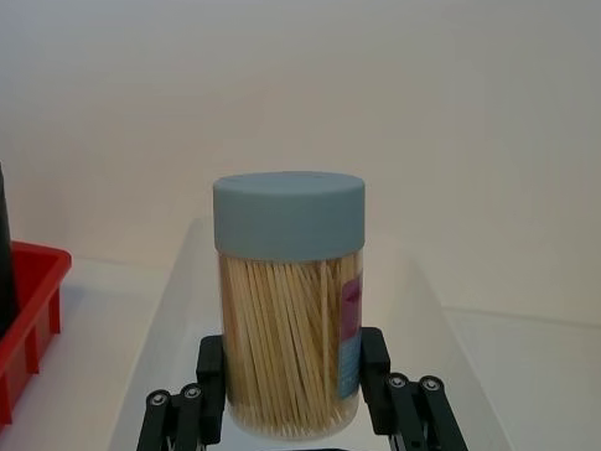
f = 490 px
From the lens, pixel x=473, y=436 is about 28.4 cm away.
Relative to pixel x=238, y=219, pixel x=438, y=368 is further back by 20.1 cm.
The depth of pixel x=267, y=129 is 44.9 cm.
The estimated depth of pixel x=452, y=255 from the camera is 52.0 cm.
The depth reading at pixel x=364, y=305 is 44.4 cm.
